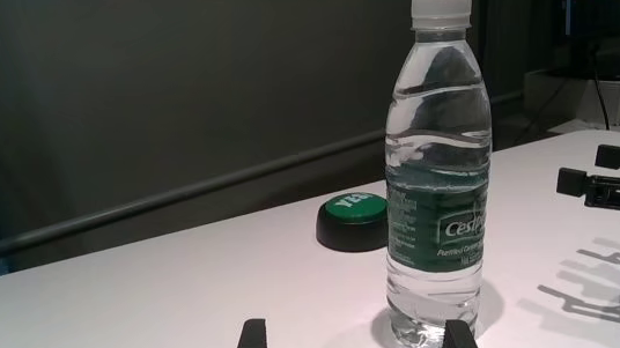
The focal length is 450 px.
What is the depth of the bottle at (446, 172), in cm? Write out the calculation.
Real size: about 6.0 cm
Edge pixels: (386, 172), (488, 172)
Size in the image = 488 - 386 = 102 px
Distance from the camera = focal length * real size / size in the image = 450 * 6.0 / 102 = 26.5 cm
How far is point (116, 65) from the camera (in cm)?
83.0
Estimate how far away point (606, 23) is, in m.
1.073
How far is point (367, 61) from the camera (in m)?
1.147
